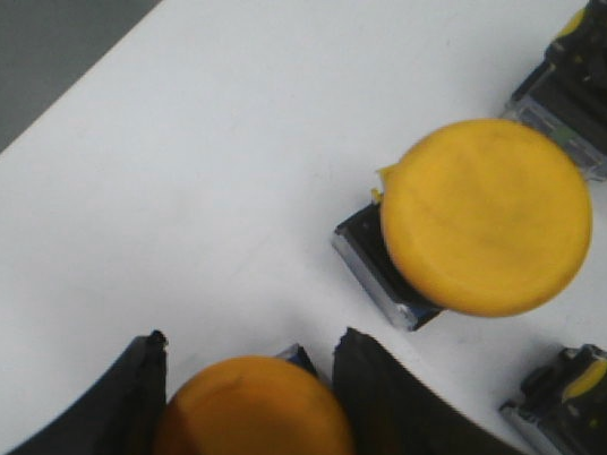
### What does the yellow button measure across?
3.8 cm

